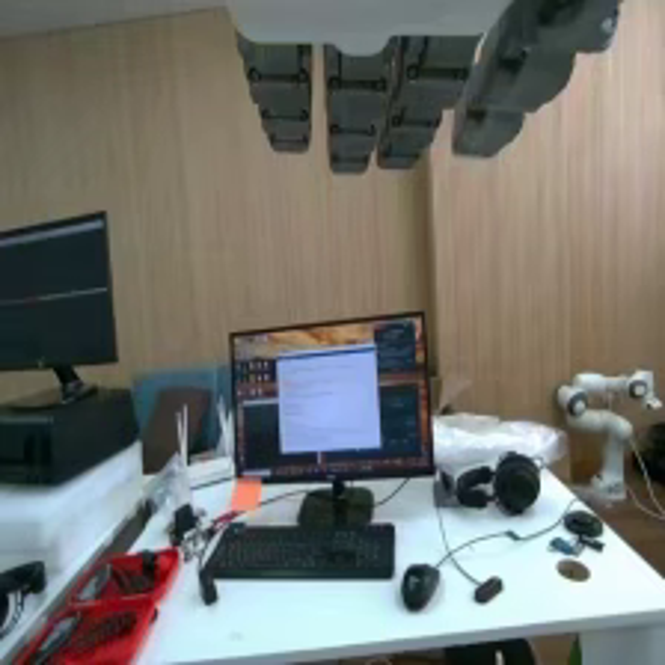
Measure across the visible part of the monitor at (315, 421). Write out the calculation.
Real size ≈ 51.0 cm
Edge pixels: (236, 426), (429, 414)
Size in pixels = √((429 − 236)² + (426 − 414)²) = 193 px
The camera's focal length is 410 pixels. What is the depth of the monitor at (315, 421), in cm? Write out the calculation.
Distance from the camera = focal length × real size / size in pixels = 410 × 51.0 / 193 = 108.3 cm
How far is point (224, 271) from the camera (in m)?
2.64
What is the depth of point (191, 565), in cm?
95.0
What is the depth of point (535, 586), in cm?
78.1
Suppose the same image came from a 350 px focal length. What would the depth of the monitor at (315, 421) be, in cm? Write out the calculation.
Distance from the camera = focal length × real size / size in pixels = 350 × 51.0 / 193 = 92.5 cm
